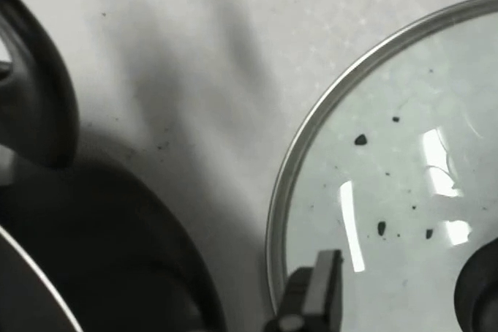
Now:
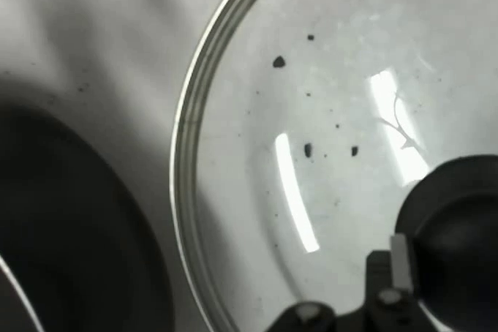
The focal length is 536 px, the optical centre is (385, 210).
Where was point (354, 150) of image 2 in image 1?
[428, 232]
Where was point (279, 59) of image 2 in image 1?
[362, 137]
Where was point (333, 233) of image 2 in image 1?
[400, 313]
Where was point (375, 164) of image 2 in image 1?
[448, 248]
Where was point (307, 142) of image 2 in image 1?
[381, 221]
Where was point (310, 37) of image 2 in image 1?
[395, 119]
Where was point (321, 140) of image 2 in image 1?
[395, 220]
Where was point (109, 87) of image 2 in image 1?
[188, 147]
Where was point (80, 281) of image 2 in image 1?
out of view
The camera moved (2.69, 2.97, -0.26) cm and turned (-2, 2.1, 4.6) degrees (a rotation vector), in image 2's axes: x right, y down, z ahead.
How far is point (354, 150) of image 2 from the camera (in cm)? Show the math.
Same point in image 1: (428, 232)
Lens distortion: small
With the camera's turn undone = (428, 232) rotated by (2, -2.1, -4.6) degrees = (409, 211)
Parallax in y = 211 − 150 = 61 px
Pixels from centre = 211 − 210 = 1 px
Depth = (focal length × move down − pixels from centre × move ahead) ÷ parallax = (536 × 2.97 − 1 × (-0.26)) ÷ 61 = (1591.92 − (-0.26)) ÷ 61 = 1592.18 ÷ 61 = 26.1 cm
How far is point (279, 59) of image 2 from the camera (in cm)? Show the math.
Same point in image 1: (362, 137)
Lens distortion: small
With the camera's turn undone = (362, 137) rotated by (2, -2.1, -4.6) degrees = (336, 121)
Parallax in y = 121 − 59 = 62 px
Pixels from centre = 121 − 210 = -89 px
Depth = (focal length × move down − pixels from centre × move ahead) ÷ parallax = (536 × 2.97 − (-89) × (-0.26)) ÷ 62 = (1591.92 − 23.14) ÷ 62 = 1568.78 ÷ 62 = 25.3 cm
